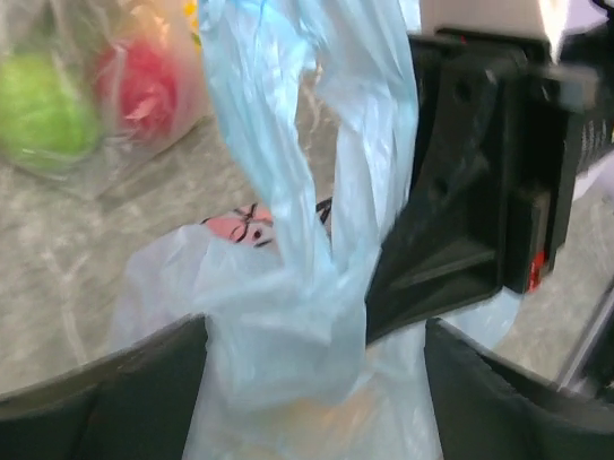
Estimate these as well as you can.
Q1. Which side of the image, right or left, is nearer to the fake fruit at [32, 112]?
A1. left

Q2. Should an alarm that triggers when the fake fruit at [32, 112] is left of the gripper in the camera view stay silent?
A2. no

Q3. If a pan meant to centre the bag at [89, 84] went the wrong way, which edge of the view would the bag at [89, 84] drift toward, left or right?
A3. left

